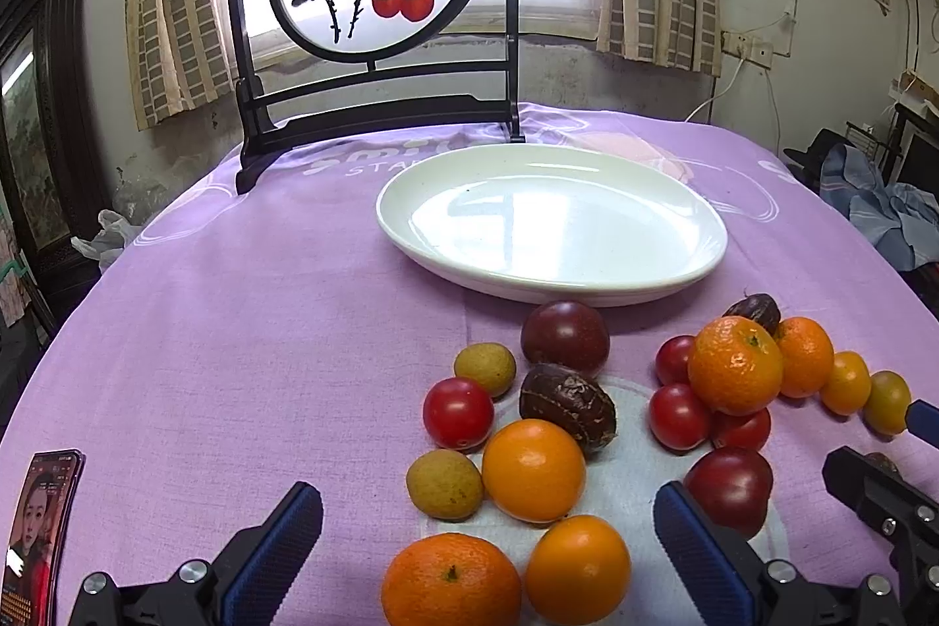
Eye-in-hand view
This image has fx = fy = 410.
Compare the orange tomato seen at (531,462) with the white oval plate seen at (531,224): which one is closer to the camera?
Should be the orange tomato.
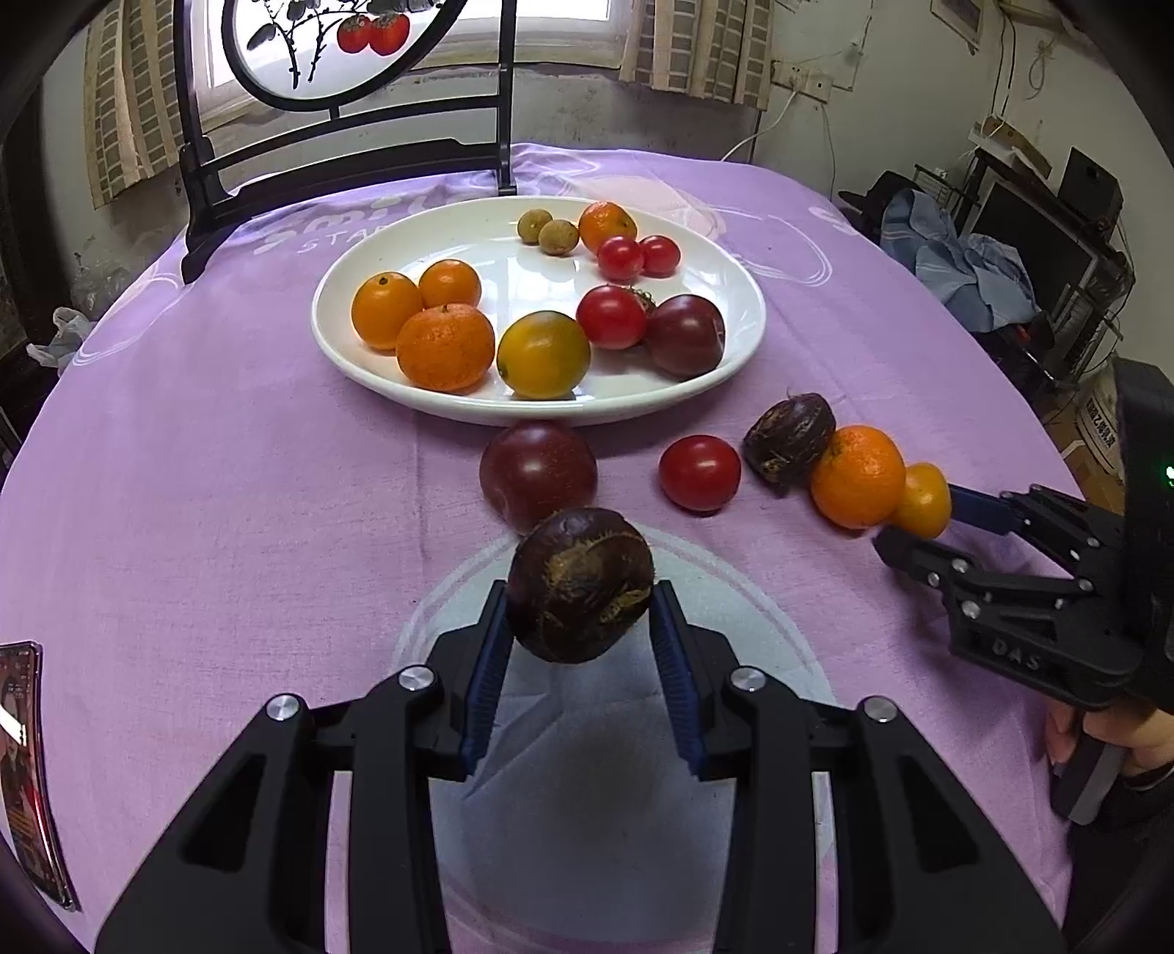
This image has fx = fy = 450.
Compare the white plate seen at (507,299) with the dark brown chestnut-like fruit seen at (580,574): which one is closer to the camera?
Should be the dark brown chestnut-like fruit.
